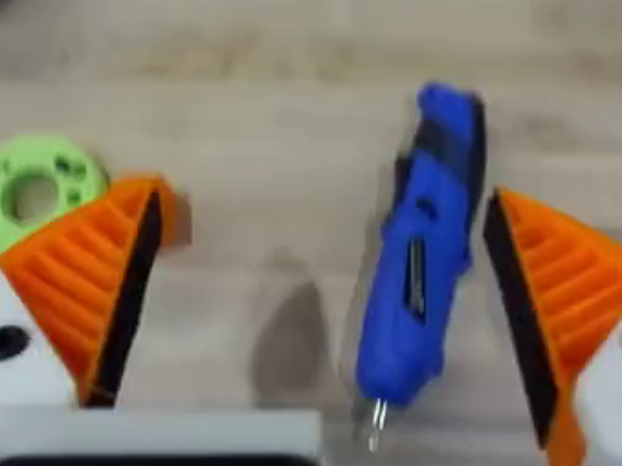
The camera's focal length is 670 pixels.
(1) For a two-finger grasp, how wide is the blue screwdriver (meters)? Reply in plain English.
Solution: Probably around 0.046 m.
(2) How long is it, the blue screwdriver (meters)? Reply in plain English.
Solution: It's about 0.197 m long.
(3) Can you measure the blue screwdriver at (x=422, y=263) to the green disc at (x=28, y=160) (meters)? Reply in plain English.
Solution: Roughly 0.257 m in a straight line.
